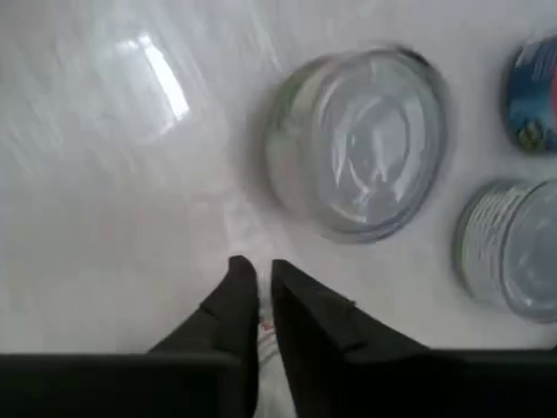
[request] From the tips of the fingers, how far is it to the blue-and-pink labelled salmon tin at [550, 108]? Give it in mm. Reply in plain English.
[reply] The blue-and-pink labelled salmon tin is located 197 mm from the end effector's fingertips.
